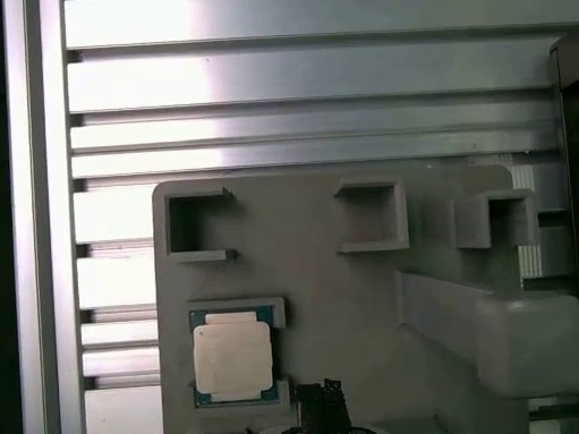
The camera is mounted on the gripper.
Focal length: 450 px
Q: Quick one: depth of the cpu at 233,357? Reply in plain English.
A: The distance between the lens and the cpu at 233,357 is 24.8 cm.
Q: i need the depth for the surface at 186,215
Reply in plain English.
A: From the lens, the surface at 186,215 is about 25.9 cm away.
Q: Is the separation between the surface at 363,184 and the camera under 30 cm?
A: yes
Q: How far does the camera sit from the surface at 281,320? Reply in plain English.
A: The camera sees the surface at 281,320 at a depth of 25.2 cm.
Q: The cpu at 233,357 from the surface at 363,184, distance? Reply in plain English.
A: distance from the cpu at 233,357 to the surface at 363,184 is roughly 11.8 cm
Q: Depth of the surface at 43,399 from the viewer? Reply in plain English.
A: From the viewpoint of this photo, the surface at 43,399 is 26.5 cm away.
